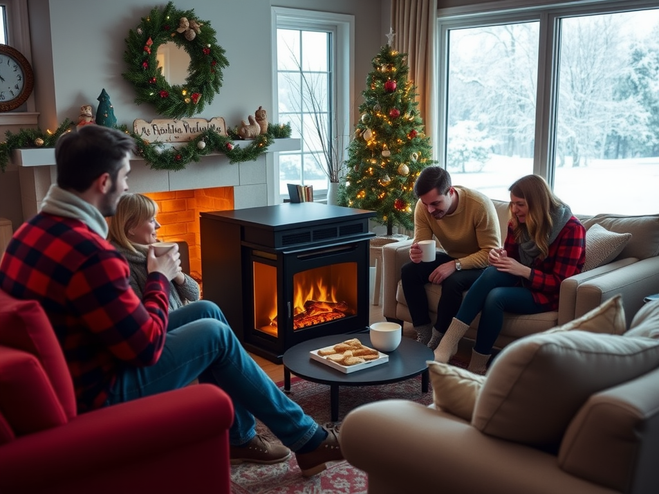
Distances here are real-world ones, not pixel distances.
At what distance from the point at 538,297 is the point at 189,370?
6.24 ft

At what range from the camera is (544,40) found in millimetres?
4957

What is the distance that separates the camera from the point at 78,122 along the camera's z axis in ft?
13.6

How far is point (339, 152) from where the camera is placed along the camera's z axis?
5961 millimetres

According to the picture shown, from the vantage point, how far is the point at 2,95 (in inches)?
162

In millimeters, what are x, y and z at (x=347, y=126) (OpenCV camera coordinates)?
(146, -999, 5949)

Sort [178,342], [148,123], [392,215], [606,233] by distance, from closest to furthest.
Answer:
[178,342] → [606,233] → [148,123] → [392,215]

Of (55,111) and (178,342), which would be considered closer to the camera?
(178,342)

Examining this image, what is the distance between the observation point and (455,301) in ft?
12.1

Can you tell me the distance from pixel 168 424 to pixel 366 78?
4425 millimetres

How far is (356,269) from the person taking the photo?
4008 millimetres

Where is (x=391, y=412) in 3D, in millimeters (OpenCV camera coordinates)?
(148, 396, 1717)

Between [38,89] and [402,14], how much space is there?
2808 millimetres

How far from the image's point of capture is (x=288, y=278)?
12.0ft

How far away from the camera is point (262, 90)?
16.3ft

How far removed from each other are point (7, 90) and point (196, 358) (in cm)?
273

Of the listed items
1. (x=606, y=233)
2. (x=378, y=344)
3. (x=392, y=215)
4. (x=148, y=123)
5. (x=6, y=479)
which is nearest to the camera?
(x=6, y=479)

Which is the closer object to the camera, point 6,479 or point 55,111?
point 6,479

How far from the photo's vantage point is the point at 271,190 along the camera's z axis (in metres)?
5.30

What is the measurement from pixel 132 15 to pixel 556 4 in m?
2.76

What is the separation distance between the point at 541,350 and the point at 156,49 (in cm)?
355

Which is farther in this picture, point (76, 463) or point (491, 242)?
point (491, 242)

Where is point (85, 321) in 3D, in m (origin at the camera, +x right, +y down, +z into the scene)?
(-0.61, 0.19, 1.81)
